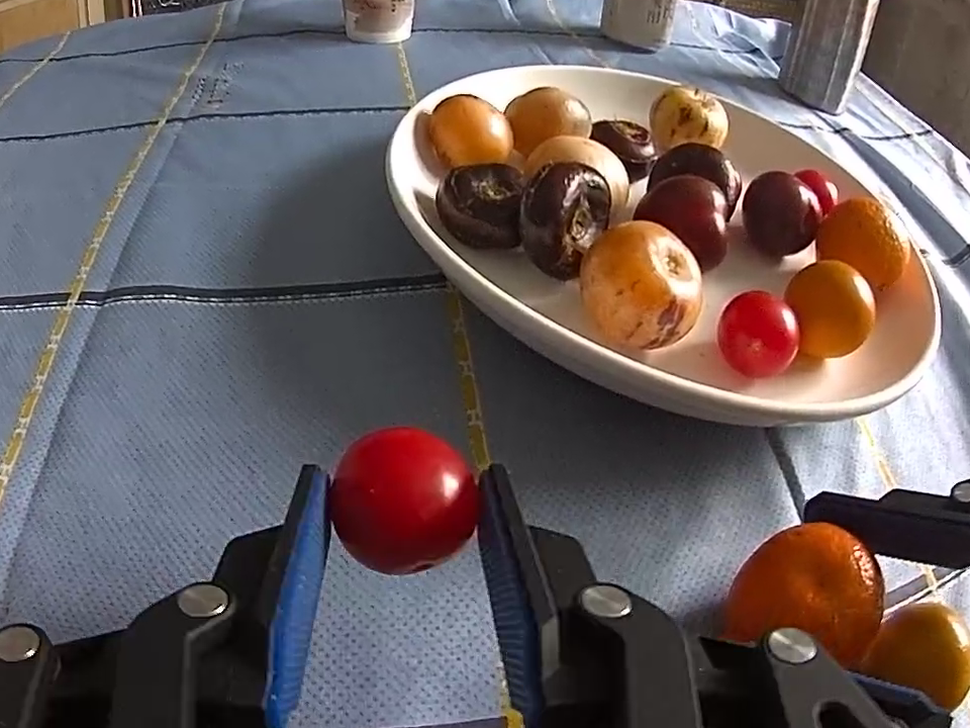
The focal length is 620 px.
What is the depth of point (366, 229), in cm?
26.9
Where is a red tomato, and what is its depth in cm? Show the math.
Pixel: (401, 497)
Endpoints: (336, 532), (468, 466)
Size in pixels = √((468 - 336)² + (532 - 466)²) = 148 px
Real size ≈ 2.8 cm
Distance from the camera = focal length · real size / size in pixels = 620 · 2.8 / 148 = 11.7 cm
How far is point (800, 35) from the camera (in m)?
0.40
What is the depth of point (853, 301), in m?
0.18
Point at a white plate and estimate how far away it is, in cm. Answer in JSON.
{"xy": [761, 147], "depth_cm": 30.2}
